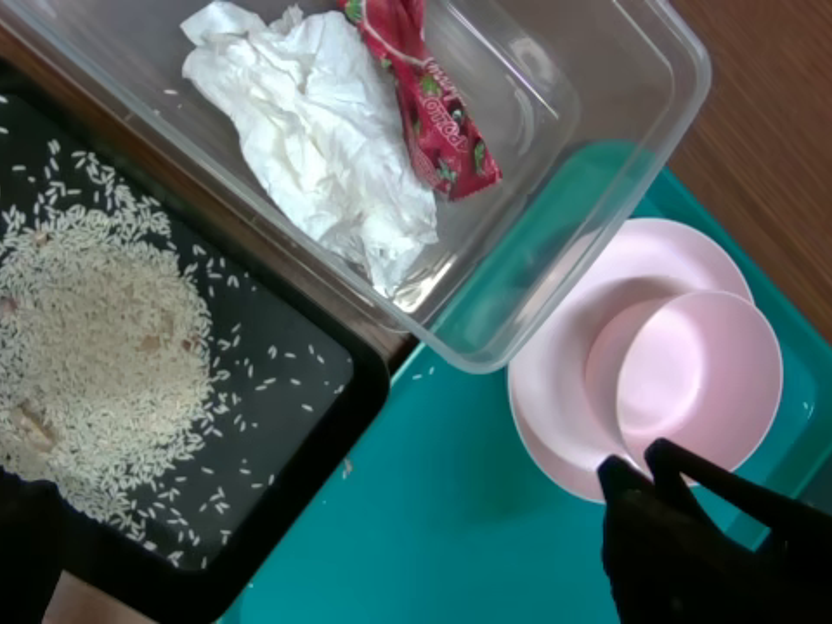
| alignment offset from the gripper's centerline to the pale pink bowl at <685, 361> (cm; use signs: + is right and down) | 23.9, 12.7 |
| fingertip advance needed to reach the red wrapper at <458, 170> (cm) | 22.0 |
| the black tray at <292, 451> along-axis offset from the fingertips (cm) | 20.0 |
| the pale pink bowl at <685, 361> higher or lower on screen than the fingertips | higher |
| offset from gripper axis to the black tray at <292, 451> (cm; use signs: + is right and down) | -2.8, 15.3 |
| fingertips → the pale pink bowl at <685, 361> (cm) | 37.6 |
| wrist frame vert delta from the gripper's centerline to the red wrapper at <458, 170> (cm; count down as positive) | -1.1 |
